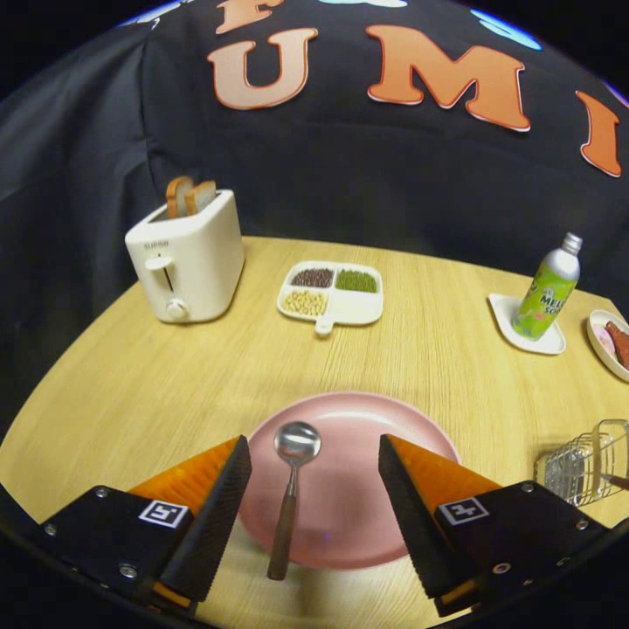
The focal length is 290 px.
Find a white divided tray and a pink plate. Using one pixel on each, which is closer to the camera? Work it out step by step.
White divided tray: pixel (355, 307), depth ≈ 41.4 cm
Pink plate: pixel (348, 534), depth ≈ 18.1 cm
Depths: 18.1 < 41.4
Answer: pink plate
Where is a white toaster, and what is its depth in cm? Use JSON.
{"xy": [185, 250], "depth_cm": 31.1}
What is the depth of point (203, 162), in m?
0.629
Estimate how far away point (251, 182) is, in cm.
65.0
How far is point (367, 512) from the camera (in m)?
0.197
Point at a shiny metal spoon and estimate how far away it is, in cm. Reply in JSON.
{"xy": [297, 442], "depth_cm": 24.5}
